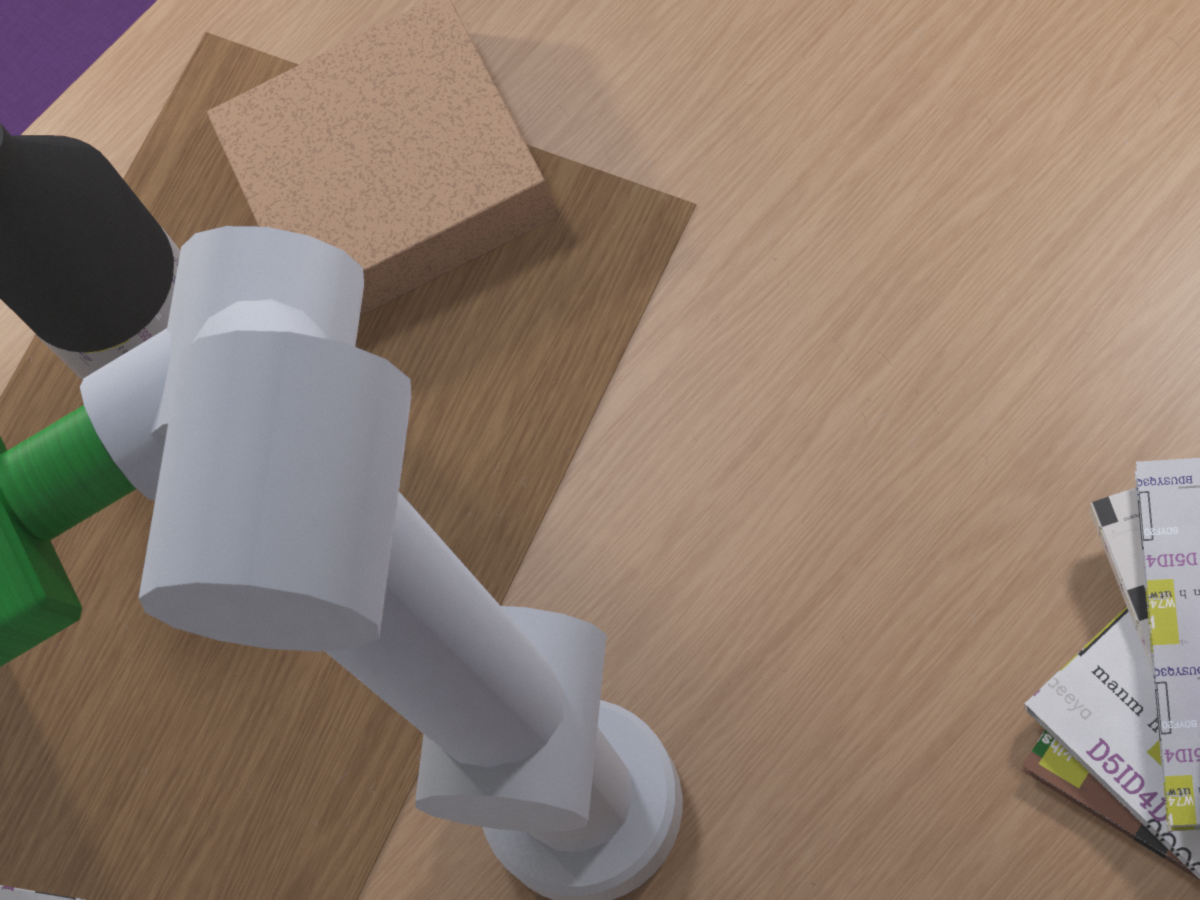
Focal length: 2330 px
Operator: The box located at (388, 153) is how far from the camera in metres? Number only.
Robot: 1.37
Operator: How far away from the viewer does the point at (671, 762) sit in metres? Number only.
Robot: 1.24
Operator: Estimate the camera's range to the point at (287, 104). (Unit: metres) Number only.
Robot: 1.39
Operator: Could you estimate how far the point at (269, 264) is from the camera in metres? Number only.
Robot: 0.98
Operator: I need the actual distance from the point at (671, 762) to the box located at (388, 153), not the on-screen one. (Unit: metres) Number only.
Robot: 0.40
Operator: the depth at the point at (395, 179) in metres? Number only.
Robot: 1.36
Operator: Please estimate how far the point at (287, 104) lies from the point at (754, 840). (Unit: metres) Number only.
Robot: 0.52
